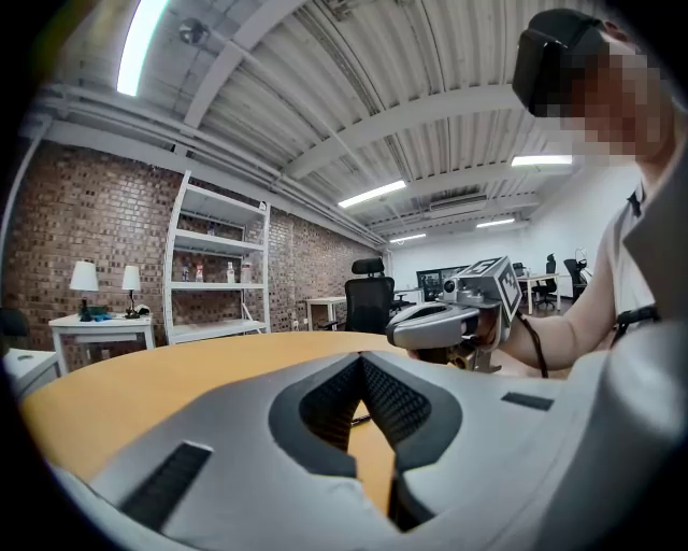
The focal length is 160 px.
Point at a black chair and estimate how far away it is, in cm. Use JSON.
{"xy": [370, 305], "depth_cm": 151.8}
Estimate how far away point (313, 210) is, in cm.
339.3
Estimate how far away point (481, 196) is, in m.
3.209
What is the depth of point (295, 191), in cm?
253.7
